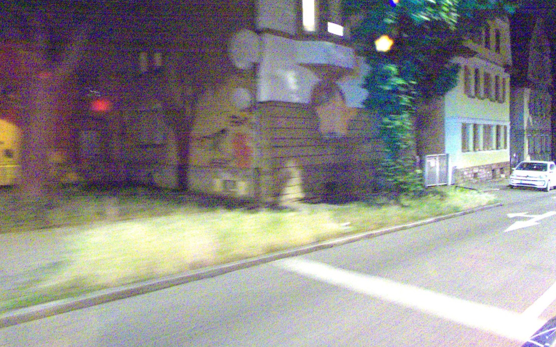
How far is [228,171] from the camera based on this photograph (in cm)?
1206

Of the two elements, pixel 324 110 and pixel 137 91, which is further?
pixel 137 91

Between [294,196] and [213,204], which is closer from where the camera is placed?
[213,204]

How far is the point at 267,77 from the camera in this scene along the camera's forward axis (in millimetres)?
10597

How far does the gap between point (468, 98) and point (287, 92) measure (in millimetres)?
14512

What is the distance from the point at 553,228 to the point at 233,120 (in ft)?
27.7

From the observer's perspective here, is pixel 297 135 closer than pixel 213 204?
No

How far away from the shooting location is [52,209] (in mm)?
7696

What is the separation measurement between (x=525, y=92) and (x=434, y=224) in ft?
88.2

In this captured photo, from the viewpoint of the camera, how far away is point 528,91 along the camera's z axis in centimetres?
2993

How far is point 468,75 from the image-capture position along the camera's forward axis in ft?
69.4

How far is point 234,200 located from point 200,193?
8.55 ft

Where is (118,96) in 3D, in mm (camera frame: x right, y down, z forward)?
(-8122, -3756, 17992)

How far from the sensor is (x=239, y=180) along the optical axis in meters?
11.6

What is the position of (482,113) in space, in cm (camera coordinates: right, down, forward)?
(1191, -344, 2289)

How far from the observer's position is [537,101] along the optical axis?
31.9 m

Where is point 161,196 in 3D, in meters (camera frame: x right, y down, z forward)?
(-3.57, 0.68, 11.10)

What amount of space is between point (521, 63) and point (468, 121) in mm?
13278

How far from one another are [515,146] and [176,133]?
90.5 ft

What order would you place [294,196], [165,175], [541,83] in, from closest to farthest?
[294,196] → [165,175] → [541,83]

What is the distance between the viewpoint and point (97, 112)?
58.8 ft

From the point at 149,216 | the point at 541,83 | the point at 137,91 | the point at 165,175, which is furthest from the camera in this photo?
the point at 541,83

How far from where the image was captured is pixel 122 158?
718 inches
